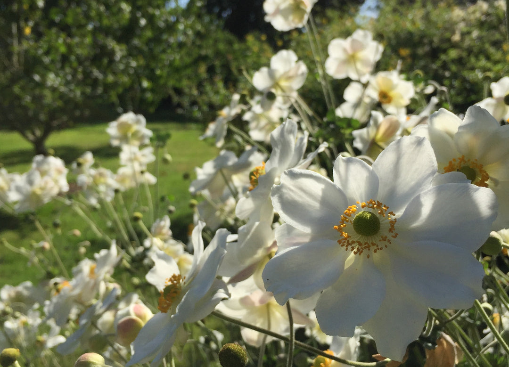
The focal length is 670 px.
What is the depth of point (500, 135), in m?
0.232
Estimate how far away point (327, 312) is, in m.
0.213
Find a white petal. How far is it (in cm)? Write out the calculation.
Location: (449, 216)
Endpoints: (396, 223), (496, 209)
Size in the image = sqrt((496 - 396)**2 + (223 - 209)**2) = 101 px
Physical size ~ 3.1 cm
Depth = focal length * physical size / size in the image = 670 * 3.1 / 101 = 20.6 cm
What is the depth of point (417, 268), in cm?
21.3
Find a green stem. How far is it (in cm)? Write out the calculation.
Location: (51, 246)
Endpoints: (34, 216), (68, 277)
Size in the image = sqrt((68 - 34)**2 + (277 - 216)**2) = 70 px
Physical size ~ 5.5 cm
Depth = focal length * physical size / size in the image = 670 * 5.5 / 70 = 52.6 cm
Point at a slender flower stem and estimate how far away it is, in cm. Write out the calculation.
Location: (299, 343)
Endpoints: (210, 314), (385, 364)
Size in the image = sqrt((385 - 210)**2 + (364 - 314)**2) = 182 px
Physical size ~ 6.2 cm
Depth = focal length * physical size / size in the image = 670 * 6.2 / 182 = 22.8 cm
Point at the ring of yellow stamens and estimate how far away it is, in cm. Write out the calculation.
Location: (366, 227)
Endpoints: (337, 240), (395, 216)
Size in the image = sqrt((395 - 337)**2 + (240 - 216)**2) = 63 px
Physical size ~ 2.1 cm
Depth = focal length * physical size / size in the image = 670 * 2.1 / 63 = 22.3 cm
